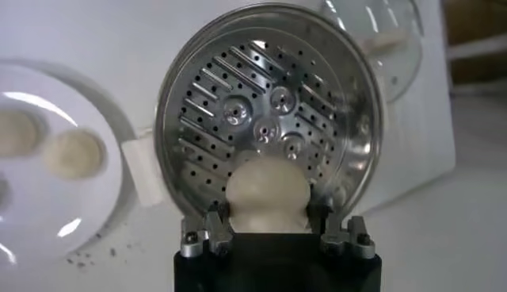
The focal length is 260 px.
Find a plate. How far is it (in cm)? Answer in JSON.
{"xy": [55, 210], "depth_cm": 44.1}
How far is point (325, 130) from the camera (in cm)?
37.5
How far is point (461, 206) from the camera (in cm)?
57.5
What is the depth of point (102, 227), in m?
0.469
